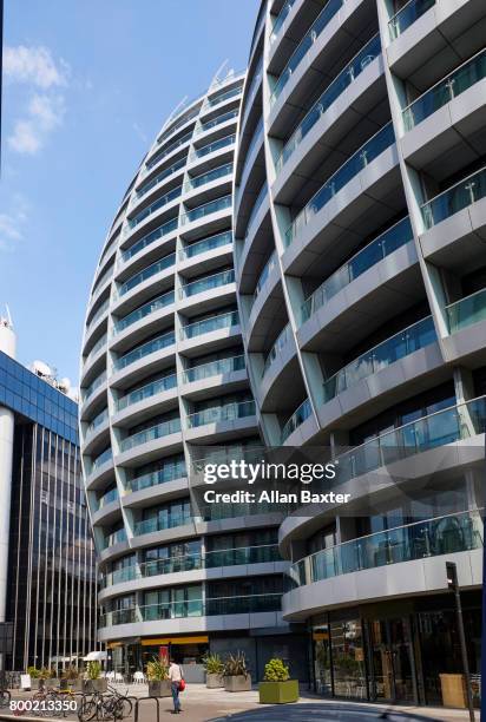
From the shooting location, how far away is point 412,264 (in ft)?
69.2

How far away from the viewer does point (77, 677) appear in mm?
38094

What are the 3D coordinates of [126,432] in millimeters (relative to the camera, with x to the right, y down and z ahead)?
(-7582, 4657, 51219)

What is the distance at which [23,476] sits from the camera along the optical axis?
74750 mm

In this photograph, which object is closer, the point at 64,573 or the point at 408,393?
the point at 408,393

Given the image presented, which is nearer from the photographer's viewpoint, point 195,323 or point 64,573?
point 195,323

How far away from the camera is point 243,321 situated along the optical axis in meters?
36.5

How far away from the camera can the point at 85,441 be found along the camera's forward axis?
183ft

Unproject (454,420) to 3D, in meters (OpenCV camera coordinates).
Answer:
(5.23, 1.47, 19.39)

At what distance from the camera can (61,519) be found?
79.2 m

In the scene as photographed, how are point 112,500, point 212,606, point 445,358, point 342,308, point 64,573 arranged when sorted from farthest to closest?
point 64,573
point 112,500
point 212,606
point 342,308
point 445,358

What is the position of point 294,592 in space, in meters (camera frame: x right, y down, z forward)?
(1.79, 8.07, 27.31)

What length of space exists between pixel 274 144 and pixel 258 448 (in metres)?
15.6

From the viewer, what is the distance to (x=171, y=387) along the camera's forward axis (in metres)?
46.2

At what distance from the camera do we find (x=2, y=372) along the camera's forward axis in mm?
71188

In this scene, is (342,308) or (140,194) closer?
(342,308)

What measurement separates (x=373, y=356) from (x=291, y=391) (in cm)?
925

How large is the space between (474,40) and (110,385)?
34796mm

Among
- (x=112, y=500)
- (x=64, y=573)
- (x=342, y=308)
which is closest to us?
(x=342, y=308)

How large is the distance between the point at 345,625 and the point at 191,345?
2344cm

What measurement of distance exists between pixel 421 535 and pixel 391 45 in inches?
521

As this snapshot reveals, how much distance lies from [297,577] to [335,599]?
14.1 feet

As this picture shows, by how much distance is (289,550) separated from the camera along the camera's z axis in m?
33.9
